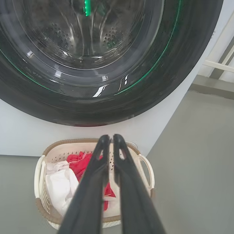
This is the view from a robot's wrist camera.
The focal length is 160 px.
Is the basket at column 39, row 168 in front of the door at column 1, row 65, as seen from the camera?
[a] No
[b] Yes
a
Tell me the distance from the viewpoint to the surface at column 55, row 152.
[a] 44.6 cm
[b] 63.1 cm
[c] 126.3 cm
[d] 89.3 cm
a
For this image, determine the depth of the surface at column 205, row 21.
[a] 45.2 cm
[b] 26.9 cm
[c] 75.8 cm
b
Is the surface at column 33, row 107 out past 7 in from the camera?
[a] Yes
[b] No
a
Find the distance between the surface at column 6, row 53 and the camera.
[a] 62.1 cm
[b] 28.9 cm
b
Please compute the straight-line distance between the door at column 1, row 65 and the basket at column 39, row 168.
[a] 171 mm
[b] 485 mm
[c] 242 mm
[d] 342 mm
c
